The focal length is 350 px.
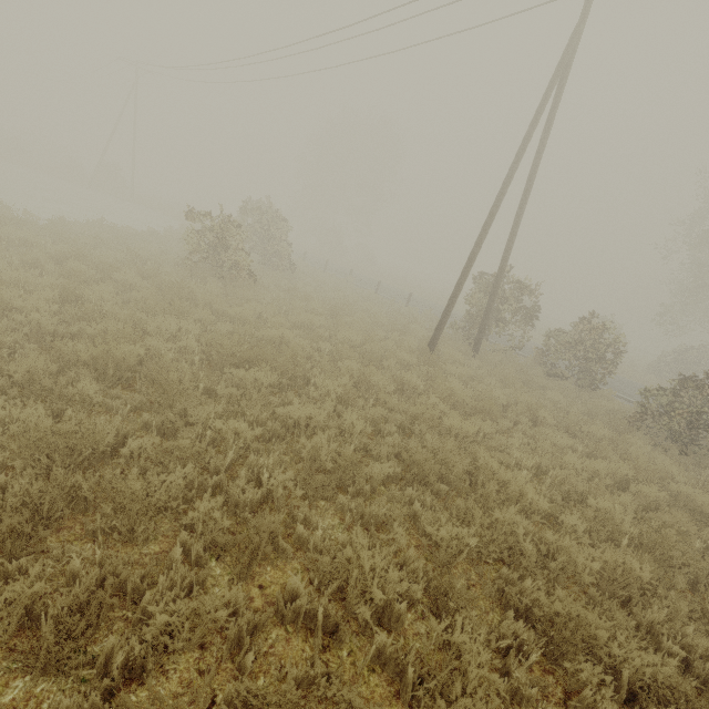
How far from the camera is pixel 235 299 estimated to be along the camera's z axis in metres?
10.6

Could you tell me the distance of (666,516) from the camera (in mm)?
5500

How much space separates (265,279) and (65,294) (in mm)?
8262

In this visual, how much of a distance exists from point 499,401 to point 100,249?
13.4 meters

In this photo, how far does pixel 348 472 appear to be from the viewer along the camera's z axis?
472 cm

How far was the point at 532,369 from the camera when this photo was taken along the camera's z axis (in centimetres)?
1421

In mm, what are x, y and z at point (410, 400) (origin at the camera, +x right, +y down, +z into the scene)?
(1238, 1018, 7848)

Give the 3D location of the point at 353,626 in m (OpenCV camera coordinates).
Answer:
(0.00, 2.38, 3.11)

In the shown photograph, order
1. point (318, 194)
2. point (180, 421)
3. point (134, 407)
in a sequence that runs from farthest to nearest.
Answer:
point (318, 194)
point (134, 407)
point (180, 421)

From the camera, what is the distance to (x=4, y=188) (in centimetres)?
2145

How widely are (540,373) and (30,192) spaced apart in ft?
105

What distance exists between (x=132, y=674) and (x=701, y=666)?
528 centimetres

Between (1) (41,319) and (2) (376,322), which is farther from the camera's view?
(2) (376,322)

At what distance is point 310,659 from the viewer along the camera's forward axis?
275cm

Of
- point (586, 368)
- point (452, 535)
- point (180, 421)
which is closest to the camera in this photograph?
point (452, 535)

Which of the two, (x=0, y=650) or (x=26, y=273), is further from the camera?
(x=26, y=273)

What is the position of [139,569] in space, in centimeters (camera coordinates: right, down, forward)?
(-171, 171, 282)

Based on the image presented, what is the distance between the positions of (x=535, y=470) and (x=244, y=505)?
5.04 metres

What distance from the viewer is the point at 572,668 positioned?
3035 mm

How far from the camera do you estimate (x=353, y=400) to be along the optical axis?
6672mm

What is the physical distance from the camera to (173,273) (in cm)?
1176

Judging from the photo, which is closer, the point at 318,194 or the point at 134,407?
the point at 134,407
